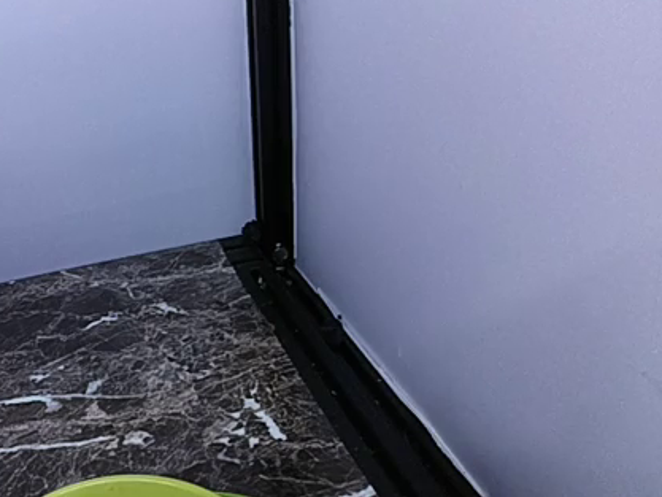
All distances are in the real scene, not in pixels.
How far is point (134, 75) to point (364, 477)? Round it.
36cm
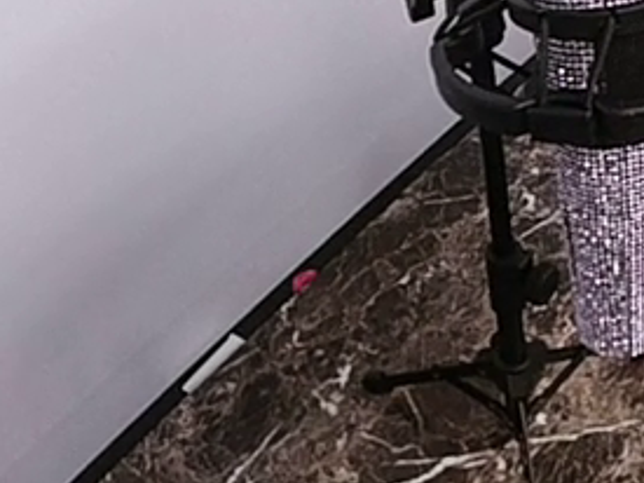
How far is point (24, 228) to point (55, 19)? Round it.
13cm
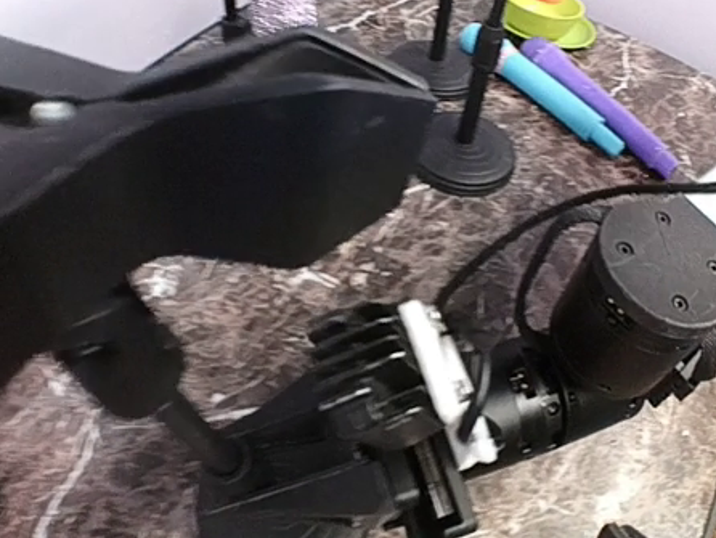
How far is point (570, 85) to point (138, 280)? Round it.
49cm
